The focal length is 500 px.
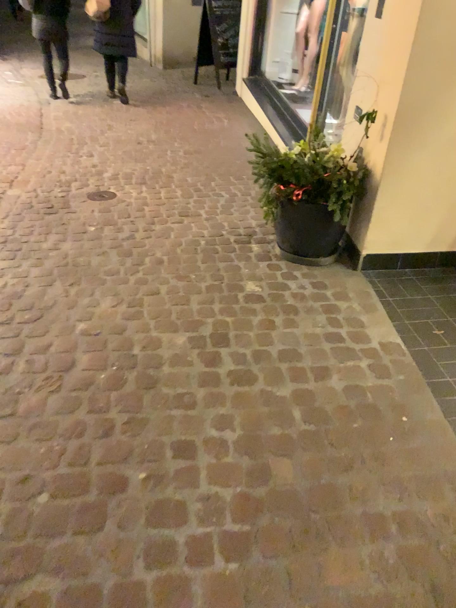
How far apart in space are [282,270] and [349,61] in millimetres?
2288

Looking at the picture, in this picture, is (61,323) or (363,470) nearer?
(363,470)

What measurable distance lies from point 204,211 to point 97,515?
2321 millimetres

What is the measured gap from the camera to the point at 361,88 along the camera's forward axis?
2.47 m

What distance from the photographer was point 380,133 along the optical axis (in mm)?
2379

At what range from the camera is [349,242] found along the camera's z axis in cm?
289

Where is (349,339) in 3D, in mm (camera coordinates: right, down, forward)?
(518, 179, 2137)

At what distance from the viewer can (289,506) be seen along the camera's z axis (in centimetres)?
142

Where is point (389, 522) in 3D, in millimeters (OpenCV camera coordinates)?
(449, 622, 1393)

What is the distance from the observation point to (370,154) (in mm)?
2449

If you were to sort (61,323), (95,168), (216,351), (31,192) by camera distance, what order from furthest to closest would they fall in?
(95,168) → (31,192) → (61,323) → (216,351)

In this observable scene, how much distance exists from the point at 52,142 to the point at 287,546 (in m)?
4.32

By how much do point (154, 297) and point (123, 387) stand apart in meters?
0.65

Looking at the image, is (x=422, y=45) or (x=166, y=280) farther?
(x=166, y=280)

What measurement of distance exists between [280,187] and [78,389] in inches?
56.0

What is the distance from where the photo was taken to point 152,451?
1.57 meters

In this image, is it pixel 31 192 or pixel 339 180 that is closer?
pixel 339 180

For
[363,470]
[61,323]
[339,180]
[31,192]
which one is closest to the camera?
[363,470]

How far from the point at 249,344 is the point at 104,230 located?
4.61ft

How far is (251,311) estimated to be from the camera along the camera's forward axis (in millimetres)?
2303

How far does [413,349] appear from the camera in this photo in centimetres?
208

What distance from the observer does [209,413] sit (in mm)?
1725

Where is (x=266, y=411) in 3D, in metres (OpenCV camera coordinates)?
(0.13, 0.39, 1.75)
